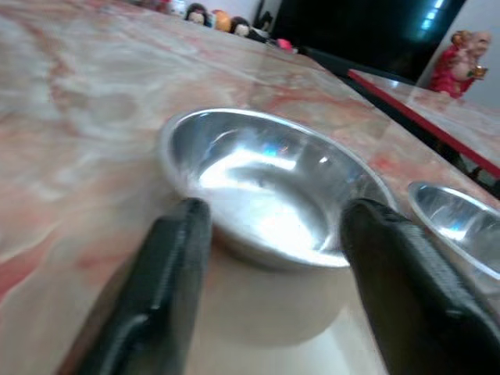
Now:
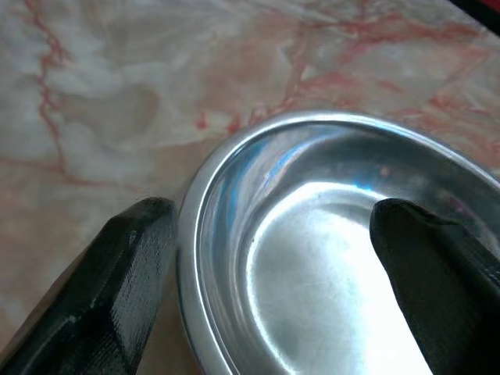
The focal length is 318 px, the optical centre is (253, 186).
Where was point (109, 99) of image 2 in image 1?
[101, 98]
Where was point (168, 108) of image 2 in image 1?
[144, 109]
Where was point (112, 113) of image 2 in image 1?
[104, 106]
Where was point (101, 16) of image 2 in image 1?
[94, 54]
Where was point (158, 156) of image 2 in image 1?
[137, 132]
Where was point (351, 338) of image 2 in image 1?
[259, 227]
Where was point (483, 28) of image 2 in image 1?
[372, 105]
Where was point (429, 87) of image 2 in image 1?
[329, 128]
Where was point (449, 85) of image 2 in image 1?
[343, 129]
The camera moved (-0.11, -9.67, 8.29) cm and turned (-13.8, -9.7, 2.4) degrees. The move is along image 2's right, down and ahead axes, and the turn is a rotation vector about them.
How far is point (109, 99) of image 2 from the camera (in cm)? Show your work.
Match in image 1: (101, 98)
Lens distortion: small
With the camera's turn undone = (101, 98) rotated by (13.8, 9.7, -2.4) degrees = (147, 23)
Shift in y = 23 - 99 = -76 px
Pixels from centre = 23 - 186 = -163 px
Depth = (focal length * move down - pixels from centre * move ahead) / shift = (318 * (-9.67) - (-163) * 8.29) / (-76) = (-3075.06 - (-1351.27)) / (-76) = -1723.79 / (-76) = 22.7 cm
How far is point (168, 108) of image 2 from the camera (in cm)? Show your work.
Match in image 1: (144, 109)
Lens distortion: small
With the camera's turn undone = (144, 109) rotated by (13.8, 9.7, -2.4) degrees = (190, 31)
Shift in y = 31 - 108 = -77 px
Pixels from centre = 31 - 186 = -155 px
Depth = (focal length * move down - pixels from centre * move ahead) / shift = (318 * (-9.67) - (-155) * 8.29) / (-77) = (-3075.06 - (-1284.95)) / (-77) = -1790.11 / (-77) = 23.2 cm
